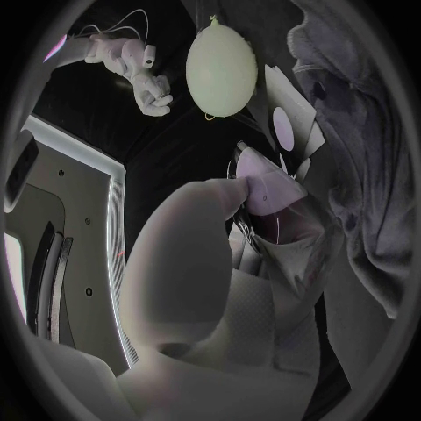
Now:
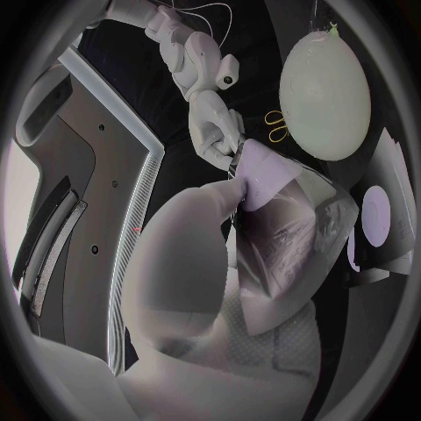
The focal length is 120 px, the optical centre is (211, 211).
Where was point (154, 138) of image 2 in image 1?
[112, 161]
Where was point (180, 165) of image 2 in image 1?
[142, 175]
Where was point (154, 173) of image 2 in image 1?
[121, 194]
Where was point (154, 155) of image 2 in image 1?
[117, 177]
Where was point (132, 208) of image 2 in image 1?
[110, 236]
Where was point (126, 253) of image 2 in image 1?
[117, 283]
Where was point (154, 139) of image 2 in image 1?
[112, 162]
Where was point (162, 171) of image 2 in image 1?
[128, 189]
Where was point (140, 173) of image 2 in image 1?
[108, 200]
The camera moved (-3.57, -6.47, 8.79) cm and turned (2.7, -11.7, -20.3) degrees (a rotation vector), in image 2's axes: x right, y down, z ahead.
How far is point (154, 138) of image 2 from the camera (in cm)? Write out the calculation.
Same point in image 1: (112, 161)
Lens distortion: too large to triangulate
Estimated depth ≈ 137.0 cm
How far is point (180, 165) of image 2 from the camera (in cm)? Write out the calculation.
Same point in image 1: (142, 175)
Lens distortion: too large to triangulate
Estimated depth ≈ 120.3 cm
